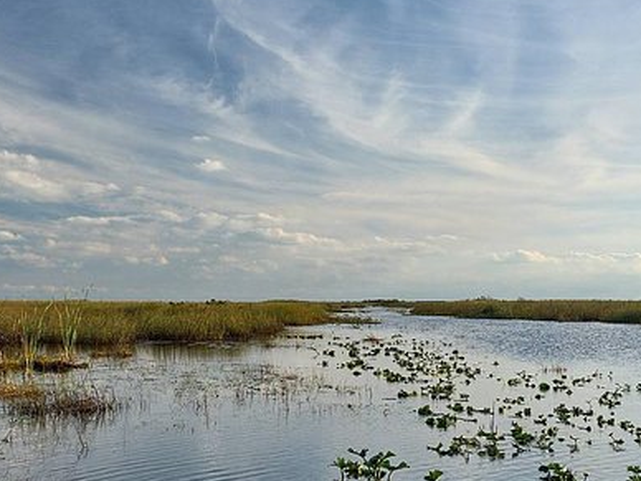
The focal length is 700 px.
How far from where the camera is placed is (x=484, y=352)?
35.8 m

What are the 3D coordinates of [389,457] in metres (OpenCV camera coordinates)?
(1.24, 3.89, 12.38)

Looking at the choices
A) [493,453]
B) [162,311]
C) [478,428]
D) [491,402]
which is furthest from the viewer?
[162,311]

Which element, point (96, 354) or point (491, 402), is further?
point (96, 354)

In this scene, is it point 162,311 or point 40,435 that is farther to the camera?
point 162,311

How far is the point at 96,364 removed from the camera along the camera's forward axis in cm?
2870

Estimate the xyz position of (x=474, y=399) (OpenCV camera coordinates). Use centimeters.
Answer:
(480, 493, 2128)

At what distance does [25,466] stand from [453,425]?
9.74 meters

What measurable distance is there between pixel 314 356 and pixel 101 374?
10.9m

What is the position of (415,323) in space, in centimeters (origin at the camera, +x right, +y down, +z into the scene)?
(968, 843, 6995)

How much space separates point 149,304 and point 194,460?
4686 centimetres

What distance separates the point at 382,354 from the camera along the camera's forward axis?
1380 inches

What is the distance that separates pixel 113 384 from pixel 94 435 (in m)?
7.33

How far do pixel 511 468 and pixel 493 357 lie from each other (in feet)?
67.1

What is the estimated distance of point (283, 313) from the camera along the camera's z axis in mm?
59763

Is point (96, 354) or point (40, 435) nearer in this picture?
point (40, 435)

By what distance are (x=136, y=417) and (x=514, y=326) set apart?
46962 millimetres

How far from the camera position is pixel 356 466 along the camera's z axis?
12417mm

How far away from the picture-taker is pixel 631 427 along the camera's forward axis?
54.8 feet

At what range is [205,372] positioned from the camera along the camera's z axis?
86.3 feet

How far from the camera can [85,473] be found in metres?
12.7

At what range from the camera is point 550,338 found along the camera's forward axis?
45.5 metres

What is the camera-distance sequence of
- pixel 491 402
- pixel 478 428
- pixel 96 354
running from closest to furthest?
1. pixel 478 428
2. pixel 491 402
3. pixel 96 354
